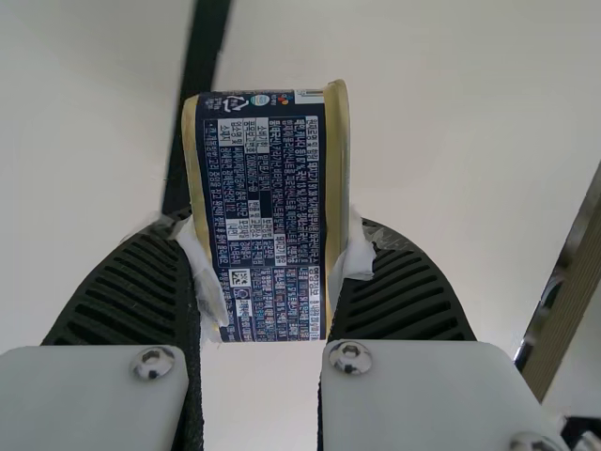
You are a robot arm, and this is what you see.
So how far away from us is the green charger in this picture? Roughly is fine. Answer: Not found.
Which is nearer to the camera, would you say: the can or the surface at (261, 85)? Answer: The can.
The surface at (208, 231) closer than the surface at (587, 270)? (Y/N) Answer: Y.
